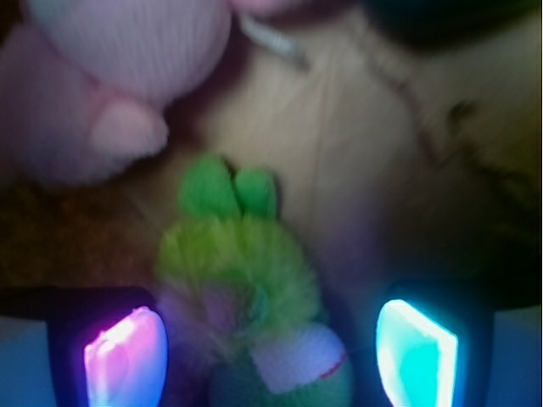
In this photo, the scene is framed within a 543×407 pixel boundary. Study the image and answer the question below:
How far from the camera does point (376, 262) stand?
0.265ft

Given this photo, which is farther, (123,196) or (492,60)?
(123,196)

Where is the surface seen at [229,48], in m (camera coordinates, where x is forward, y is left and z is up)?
(0.073, 0.008, 0.042)

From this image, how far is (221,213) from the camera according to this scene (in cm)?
7.6

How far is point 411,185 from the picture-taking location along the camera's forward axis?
0.07m

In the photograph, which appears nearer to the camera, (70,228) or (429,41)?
(429,41)

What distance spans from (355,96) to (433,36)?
0.02 metres

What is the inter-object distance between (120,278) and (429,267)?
0.315ft

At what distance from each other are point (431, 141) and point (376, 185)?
0.058 ft

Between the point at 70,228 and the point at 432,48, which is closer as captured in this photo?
the point at 432,48

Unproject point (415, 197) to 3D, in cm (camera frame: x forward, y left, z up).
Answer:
(7.4, -4.2, 0.3)

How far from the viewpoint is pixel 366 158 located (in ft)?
0.24

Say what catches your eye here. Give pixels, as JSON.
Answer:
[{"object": "green animal", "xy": [239, 255]}, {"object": "pink bunny", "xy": [128, 76]}]

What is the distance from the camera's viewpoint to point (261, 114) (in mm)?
76

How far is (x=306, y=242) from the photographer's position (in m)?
0.08

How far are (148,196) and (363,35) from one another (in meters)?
0.07

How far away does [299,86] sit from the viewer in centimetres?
7.2

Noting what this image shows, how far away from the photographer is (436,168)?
0.07 meters
